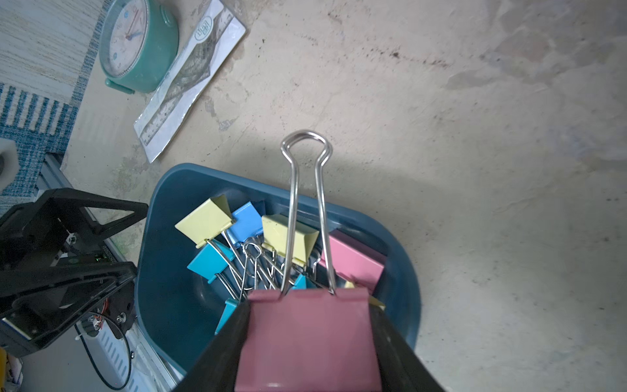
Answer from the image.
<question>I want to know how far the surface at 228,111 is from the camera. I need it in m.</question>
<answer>0.27 meters</answer>
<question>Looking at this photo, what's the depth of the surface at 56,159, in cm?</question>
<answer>47 centimeters</answer>
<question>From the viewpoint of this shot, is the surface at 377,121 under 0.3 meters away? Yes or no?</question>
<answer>yes</answer>
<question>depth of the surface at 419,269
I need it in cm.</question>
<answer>18 centimeters</answer>
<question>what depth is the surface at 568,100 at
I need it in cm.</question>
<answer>15 centimeters</answer>
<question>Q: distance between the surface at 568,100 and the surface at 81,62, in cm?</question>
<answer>74 centimeters</answer>
